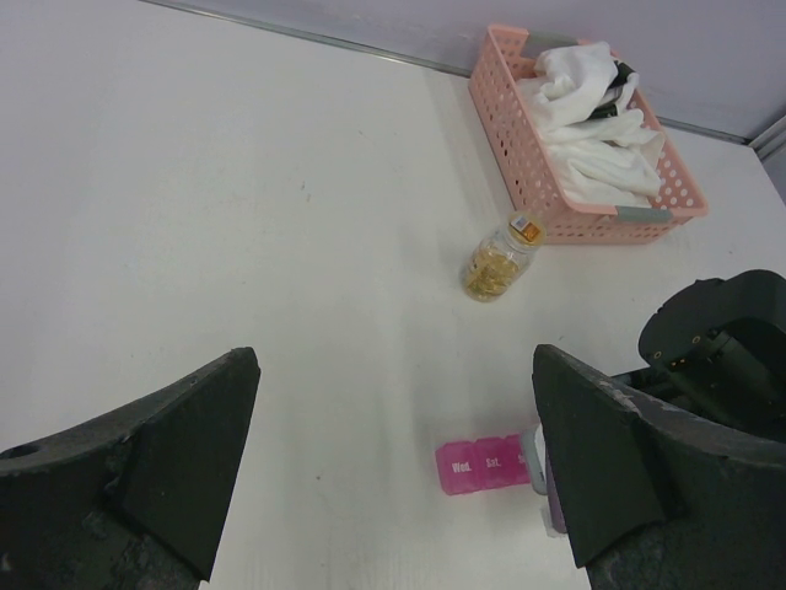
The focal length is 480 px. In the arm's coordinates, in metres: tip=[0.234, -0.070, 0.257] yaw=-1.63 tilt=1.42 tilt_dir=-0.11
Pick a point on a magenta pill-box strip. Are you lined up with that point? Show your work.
Magenta pill-box strip: pixel (486, 464)
Going straight down, the gripper lands at: (297, 484)
Offset right in the image: about 0.144 m
Offset up in the image: about 0.018 m
Image right, in the arm's axes = (cos(yaw), sin(yaw)) = (cos(-1.63), sin(-1.63)) = (-0.059, -0.998)
Image up, in the arm's axes = (-sin(yaw), cos(yaw)) = (0.998, -0.059)
Move = offset right * image right + offset up * image up = 0.144 * (-0.059, -0.998) + 0.018 * (0.998, -0.059) = (0.009, -0.145) m
Target = tip + move = (0.234, -0.070) + (0.009, -0.145) = (0.243, -0.215) m
Length of the move = sqrt(0.009^2 + (-0.145)^2) = 0.145 m
Lined up (within 0.02 m)? 0.145 >= 0.02, so no
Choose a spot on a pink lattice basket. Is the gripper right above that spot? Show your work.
Pink lattice basket: pixel (571, 221)
Going straight down, the gripper lands at: (297, 484)
Offset right in the image: about 0.255 m
Offset up in the image: about 0.262 m
Image right, in the arm's axes = (cos(yaw), sin(yaw)) = (cos(-1.63), sin(-1.63)) = (-0.059, -0.998)
Image up, in the arm's axes = (-sin(yaw), cos(yaw)) = (0.998, -0.059)
Move = offset right * image right + offset up * image up = 0.255 * (-0.059, -0.998) + 0.262 * (0.998, -0.059) = (0.246, -0.270) m
Target = tip + move = (0.234, -0.070) + (0.246, -0.270) = (0.480, -0.340) m
Length of the move = sqrt(0.246^2 + (-0.270)^2) = 0.365 m
Lined up (within 0.02 m)? 0.365 >= 0.02, so no
